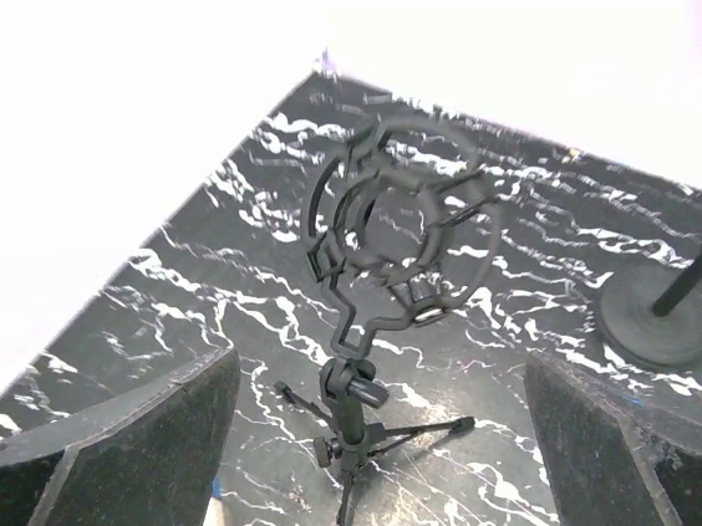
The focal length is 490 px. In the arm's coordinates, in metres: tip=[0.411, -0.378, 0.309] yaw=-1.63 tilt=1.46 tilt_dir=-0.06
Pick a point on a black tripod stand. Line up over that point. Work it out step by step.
Black tripod stand: at (349, 386)
Where the gripper would land: (388, 522)
Error right in the image ≈ -0.018 m
Error up in the image ≈ 0.032 m
Image right, in the arm's axes = (cos(yaw), sin(yaw)) = (cos(-1.63), sin(-1.63)) = (-0.059, -0.998)
Image up, in the arm's axes = (-sin(yaw), cos(yaw)) = (0.998, -0.059)
Move = error right × image right + error up × image up = -0.018 × (-0.059, -0.998) + 0.032 × (0.998, -0.059) = (0.033, 0.016) m
Target = tip + move = (0.411, -0.378) + (0.033, 0.016) = (0.444, -0.362) m
Length of the move = √(0.033² + 0.016²) = 0.037 m
Lined up before moving (within 0.02 m)? 0.037 ≥ 0.02, so no
